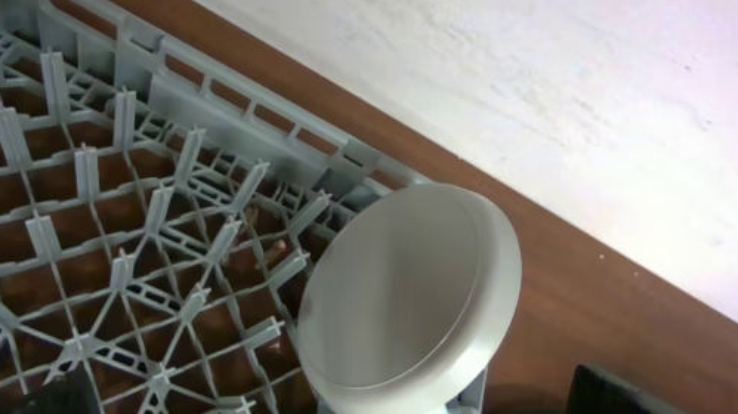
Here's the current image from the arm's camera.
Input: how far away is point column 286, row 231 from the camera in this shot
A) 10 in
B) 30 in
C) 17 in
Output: C
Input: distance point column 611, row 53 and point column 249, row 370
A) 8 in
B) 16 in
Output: B
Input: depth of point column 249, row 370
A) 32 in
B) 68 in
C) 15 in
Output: C
